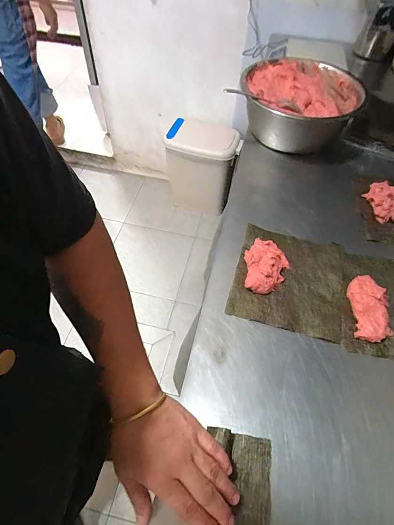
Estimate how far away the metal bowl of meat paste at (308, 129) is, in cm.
81.3
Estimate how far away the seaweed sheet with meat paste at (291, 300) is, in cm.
56.5
